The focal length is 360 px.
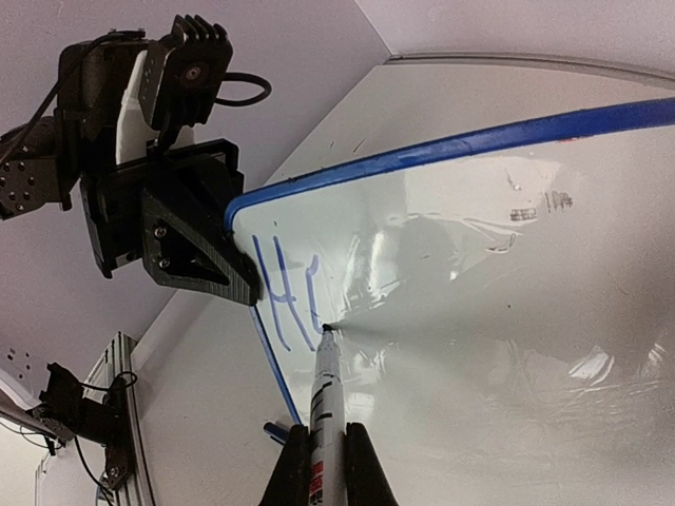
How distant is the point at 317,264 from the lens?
138 mm

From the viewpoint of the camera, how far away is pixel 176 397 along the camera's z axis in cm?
43.0

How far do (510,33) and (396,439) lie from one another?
0.507m

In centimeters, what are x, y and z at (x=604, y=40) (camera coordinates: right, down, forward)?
(32.1, -24.9, 28.6)

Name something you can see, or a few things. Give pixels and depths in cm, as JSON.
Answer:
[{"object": "slim marker", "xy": [325, 411], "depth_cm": 9.4}]

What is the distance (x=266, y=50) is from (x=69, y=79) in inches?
17.09

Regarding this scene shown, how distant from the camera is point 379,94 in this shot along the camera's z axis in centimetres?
54.4

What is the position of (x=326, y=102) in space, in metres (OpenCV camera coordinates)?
(-0.005, -0.281, 0.636)

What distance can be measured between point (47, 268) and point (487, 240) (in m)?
0.653

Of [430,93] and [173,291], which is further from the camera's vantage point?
[173,291]

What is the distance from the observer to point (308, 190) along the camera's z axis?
127 millimetres

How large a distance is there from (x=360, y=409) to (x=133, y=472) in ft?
1.373

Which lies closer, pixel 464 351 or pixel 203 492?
pixel 464 351

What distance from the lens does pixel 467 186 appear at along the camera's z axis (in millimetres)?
90

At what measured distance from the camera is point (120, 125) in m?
0.166

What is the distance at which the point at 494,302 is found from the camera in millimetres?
98

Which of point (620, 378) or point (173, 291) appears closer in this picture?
point (620, 378)

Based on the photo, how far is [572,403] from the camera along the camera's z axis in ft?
0.303
